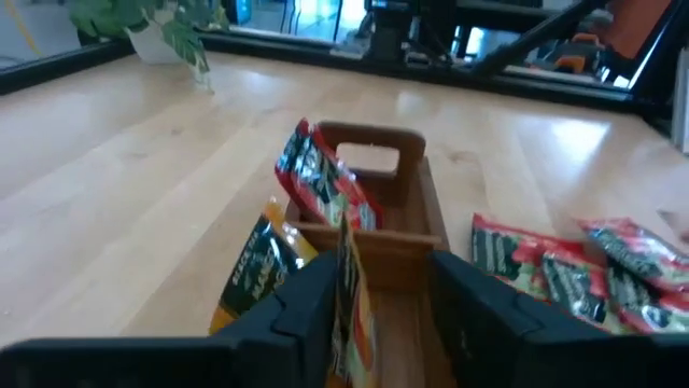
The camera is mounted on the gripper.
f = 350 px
Figure out the distance from the fingertips to the dark green sachet seen at <259, 259>. Round it. -> 2 in.
What direction, left or right, puts the gripper in line with the red sachet seen at <320, 183>? -> Left.
What's the remaining forward stroke to the red sachet seen at <320, 183>? Round it. -> 3 in.
